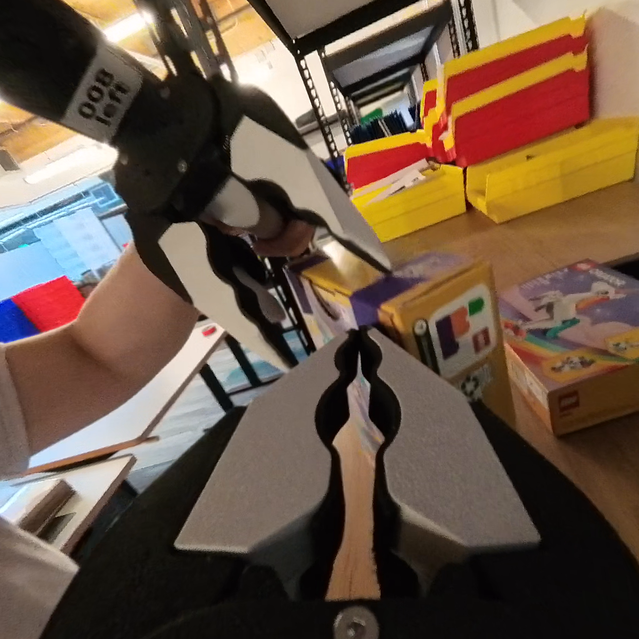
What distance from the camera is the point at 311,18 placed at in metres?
1.309

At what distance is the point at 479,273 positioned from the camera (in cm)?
13.8

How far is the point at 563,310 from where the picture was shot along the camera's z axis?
0.338 meters

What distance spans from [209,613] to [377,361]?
0.076 metres

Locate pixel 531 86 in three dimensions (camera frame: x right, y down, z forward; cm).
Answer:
(45.2, -47.8, 82.1)

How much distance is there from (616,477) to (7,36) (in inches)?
14.73

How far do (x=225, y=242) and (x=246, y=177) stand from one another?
0.037 m

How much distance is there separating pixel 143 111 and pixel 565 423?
1.097 feet

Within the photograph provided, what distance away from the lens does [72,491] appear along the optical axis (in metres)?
1.478

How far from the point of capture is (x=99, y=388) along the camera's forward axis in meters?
0.413

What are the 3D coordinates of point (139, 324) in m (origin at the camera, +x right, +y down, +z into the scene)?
(-0.165, 0.010, 0.384)

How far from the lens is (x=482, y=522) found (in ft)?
0.200

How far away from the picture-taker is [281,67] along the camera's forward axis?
5219 mm

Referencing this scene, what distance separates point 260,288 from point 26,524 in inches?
62.90

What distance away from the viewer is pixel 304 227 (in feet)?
0.841

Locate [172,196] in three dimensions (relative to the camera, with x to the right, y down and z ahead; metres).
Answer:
(-0.070, -0.058, 0.209)

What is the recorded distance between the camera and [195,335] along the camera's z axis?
2.606 metres
